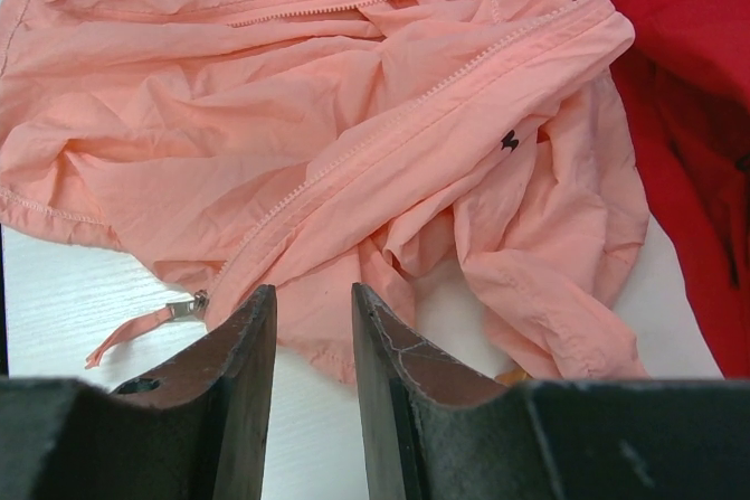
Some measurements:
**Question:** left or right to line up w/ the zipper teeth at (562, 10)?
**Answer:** Right.

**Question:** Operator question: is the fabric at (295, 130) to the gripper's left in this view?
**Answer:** Yes.

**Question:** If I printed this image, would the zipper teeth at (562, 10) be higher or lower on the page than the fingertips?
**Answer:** Higher.

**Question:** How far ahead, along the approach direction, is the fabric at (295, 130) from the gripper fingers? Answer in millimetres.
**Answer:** Around 183 millimeters.

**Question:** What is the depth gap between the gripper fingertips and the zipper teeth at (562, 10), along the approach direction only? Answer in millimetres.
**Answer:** Around 175 millimeters.

